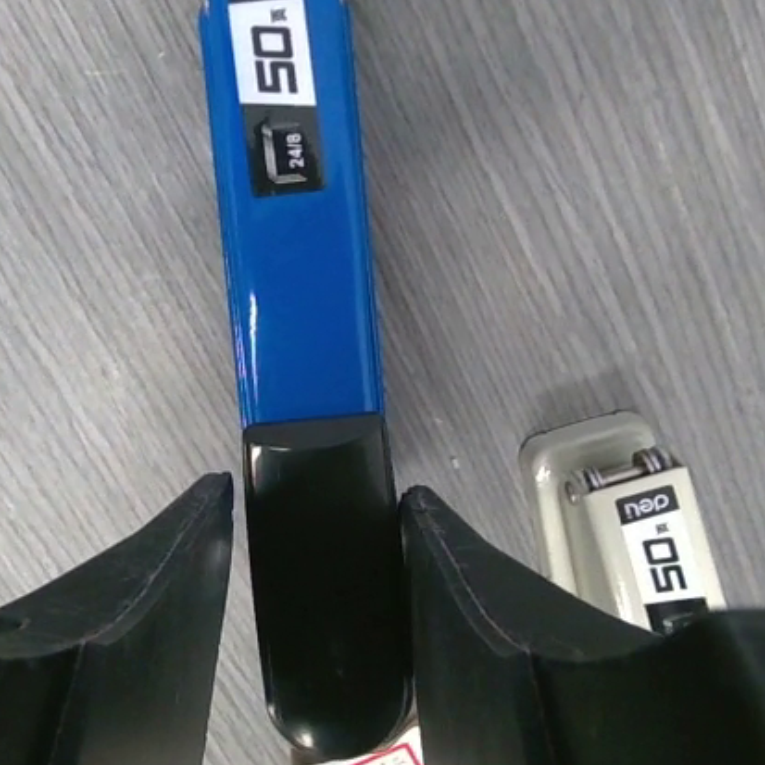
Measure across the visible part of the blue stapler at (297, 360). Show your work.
Actual size ≈ 2.6 cm
Opposite edges: (236, 366), (380, 353)
Size in pixels = sqrt((380 - 236)^2 + (366 - 353)^2) = 145 px
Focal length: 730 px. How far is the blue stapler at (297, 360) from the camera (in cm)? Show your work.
Distance = focal length * actual size / size in pixels = 730 * 2.6 / 145 = 13.1 cm
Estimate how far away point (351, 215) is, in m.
0.127
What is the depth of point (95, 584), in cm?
8.9
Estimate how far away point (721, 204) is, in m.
0.171
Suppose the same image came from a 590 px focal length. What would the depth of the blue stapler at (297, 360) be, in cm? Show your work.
Distance = focal length * actual size / size in pixels = 590 * 2.6 / 145 = 10.6 cm
